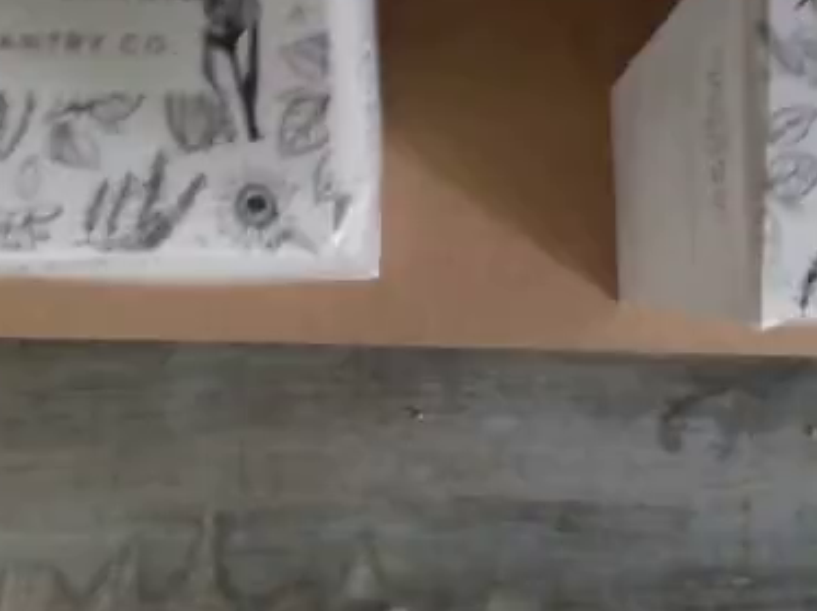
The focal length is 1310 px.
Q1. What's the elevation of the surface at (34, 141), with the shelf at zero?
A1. 18.4 centimetres

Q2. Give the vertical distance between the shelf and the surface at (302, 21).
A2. 18.7 centimetres

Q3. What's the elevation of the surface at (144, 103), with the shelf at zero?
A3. 18.5 centimetres

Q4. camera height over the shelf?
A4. 38.6 centimetres

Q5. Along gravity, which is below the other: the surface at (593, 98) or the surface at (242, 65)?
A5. the surface at (593, 98)

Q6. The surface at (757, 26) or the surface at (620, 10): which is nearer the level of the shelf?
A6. the surface at (620, 10)

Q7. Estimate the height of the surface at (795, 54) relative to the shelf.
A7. 18.6 centimetres

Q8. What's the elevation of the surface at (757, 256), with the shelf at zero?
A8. 18.0 centimetres

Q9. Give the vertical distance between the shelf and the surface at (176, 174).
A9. 18.4 centimetres

